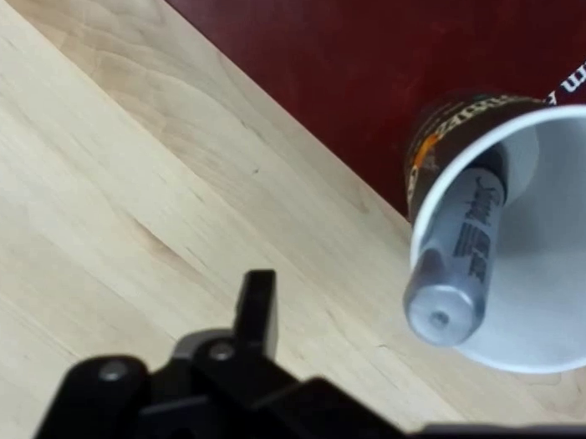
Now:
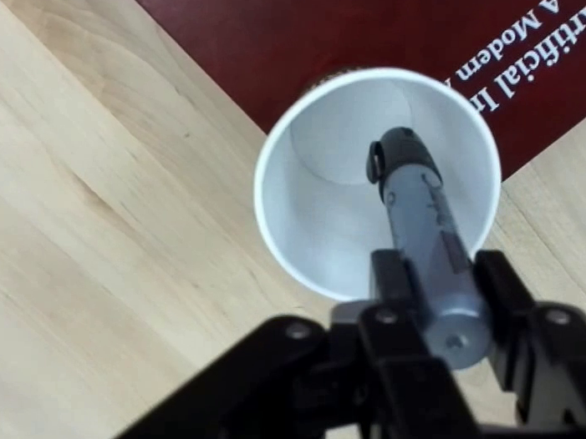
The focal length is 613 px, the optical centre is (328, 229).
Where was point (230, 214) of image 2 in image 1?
[305, 252]
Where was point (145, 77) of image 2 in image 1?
[208, 112]
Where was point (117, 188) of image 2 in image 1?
[183, 232]
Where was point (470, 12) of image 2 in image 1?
[576, 15]
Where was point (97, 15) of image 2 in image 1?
[154, 49]
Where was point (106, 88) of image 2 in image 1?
[167, 127]
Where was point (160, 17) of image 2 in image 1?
[230, 48]
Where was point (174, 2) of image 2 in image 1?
[245, 30]
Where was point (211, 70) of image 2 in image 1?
[288, 102]
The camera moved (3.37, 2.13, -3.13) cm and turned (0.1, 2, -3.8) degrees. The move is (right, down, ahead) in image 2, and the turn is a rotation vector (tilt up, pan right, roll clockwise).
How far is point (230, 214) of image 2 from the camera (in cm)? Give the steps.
In image 1: (305, 252)
Lens distortion: small
Without the rotation = (305, 252) rotated by (-0.1, -2, 3.8) degrees = (282, 251)
Shift in x = 282 - 230 = 52 px
Pixels from centre = 282 - 328 = -46 px
Depth = (focal length * move right - pixels from centre * move ahead) / shift = (613 * 3.37 - (-46) * (-3.13)) / 52 = (2065.81 - 143.98) / 52 = 1921.83 / 52 = 37.0 cm
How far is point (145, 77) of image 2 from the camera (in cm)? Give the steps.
In image 1: (208, 112)
Lens distortion: small
Without the rotation = (208, 112) rotated by (-0.1, -2, 3.8) degrees = (194, 104)
Shift in x = 194 - 145 = 49 px
Pixels from centre = 194 - 328 = -134 px
Depth = (focal length * move right - pixels from centre * move ahead) / shift = (613 * 3.37 - (-134) * (-3.13)) / 49 = (2065.81 - 419.42) / 49 = 1646.39 / 49 = 33.6 cm
